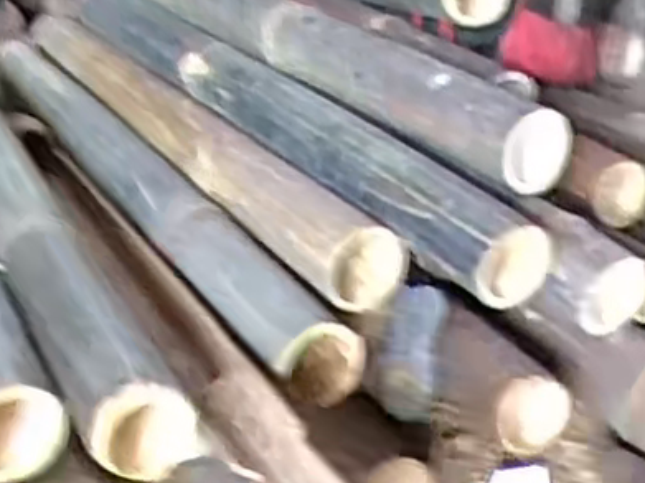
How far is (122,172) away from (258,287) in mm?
221

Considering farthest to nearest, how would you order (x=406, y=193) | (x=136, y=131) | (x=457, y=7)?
(x=136, y=131) > (x=457, y=7) > (x=406, y=193)

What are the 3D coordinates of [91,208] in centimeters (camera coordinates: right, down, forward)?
(-17.0, -2.4, 84.7)

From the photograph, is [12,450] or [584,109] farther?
[584,109]

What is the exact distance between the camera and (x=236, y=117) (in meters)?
0.886

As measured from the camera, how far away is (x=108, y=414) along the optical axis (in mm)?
595

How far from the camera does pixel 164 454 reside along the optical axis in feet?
2.000

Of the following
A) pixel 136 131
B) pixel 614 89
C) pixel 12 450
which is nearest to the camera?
pixel 12 450

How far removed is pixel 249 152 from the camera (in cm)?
82.5

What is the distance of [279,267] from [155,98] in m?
0.273

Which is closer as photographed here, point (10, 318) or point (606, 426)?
point (10, 318)

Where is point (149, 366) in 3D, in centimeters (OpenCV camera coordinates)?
(-9.1, 6.6, 60.9)

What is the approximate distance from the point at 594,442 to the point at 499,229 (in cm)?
21.3

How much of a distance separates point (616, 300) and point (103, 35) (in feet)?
1.966

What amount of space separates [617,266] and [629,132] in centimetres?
35.8

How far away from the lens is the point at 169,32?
0.997 metres

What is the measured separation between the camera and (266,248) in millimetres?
777

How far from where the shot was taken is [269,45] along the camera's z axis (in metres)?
0.895

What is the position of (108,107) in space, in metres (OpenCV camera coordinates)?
(-0.186, -0.116, 0.997)

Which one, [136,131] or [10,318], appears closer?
[10,318]

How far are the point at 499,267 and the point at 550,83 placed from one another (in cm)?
37.5

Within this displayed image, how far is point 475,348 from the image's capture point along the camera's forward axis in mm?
745

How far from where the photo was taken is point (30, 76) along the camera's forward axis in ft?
3.569
